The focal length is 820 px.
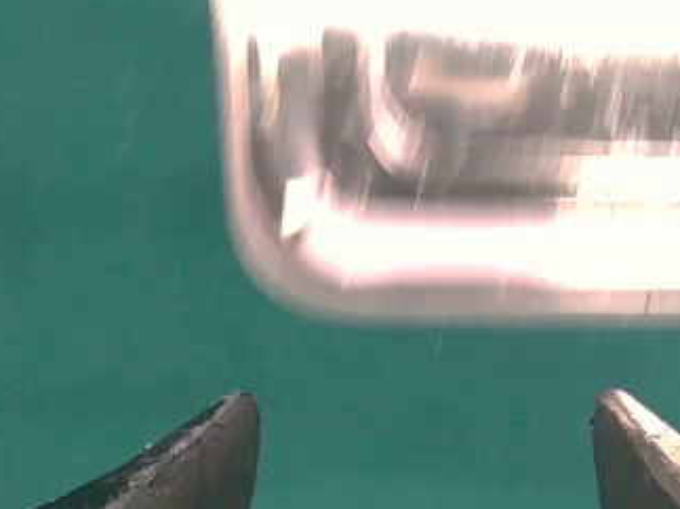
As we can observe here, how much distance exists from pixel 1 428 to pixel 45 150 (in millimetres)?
89

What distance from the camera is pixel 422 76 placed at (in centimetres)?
22.4

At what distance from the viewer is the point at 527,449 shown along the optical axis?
0.808ft

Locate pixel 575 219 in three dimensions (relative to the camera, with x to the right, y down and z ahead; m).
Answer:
(0.067, -0.010, 0.227)

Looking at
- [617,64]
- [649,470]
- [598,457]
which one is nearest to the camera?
[649,470]

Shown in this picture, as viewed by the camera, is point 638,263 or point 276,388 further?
point 276,388

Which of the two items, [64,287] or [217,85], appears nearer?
[217,85]

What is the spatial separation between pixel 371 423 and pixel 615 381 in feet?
0.25

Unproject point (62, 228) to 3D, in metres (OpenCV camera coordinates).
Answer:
(-0.079, -0.007, 0.251)

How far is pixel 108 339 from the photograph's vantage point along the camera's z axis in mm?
257

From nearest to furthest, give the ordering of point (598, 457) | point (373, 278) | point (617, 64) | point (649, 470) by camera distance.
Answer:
point (649, 470) → point (598, 457) → point (617, 64) → point (373, 278)

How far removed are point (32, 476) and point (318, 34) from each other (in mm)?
164

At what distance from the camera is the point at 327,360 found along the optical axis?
0.816 feet

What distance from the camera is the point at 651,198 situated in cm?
22.2

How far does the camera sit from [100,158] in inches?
9.60

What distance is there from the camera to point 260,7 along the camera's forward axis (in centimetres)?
22.7

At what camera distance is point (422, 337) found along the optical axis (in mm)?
243

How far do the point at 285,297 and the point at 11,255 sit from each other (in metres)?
0.08

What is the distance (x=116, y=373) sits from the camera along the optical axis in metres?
0.26

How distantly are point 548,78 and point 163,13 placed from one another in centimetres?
10.5

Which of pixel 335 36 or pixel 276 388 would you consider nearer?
pixel 335 36

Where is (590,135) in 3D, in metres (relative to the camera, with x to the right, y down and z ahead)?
(0.069, -0.033, 0.220)

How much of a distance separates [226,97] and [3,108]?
6.3 centimetres
